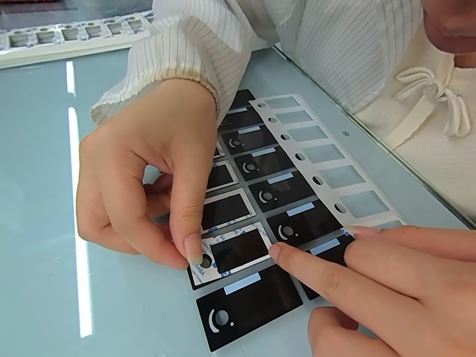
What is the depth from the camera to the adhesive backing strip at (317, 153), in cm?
21.8
